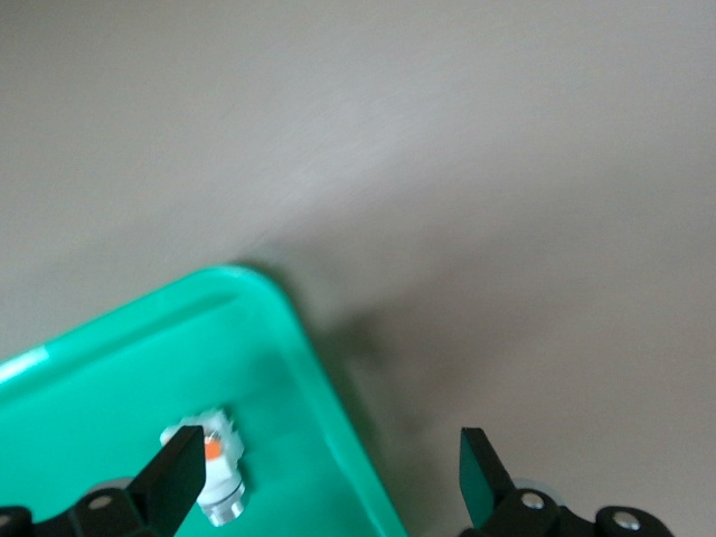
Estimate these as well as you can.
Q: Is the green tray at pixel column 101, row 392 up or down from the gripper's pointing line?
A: down
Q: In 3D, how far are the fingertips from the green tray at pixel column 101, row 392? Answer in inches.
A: 7.3in
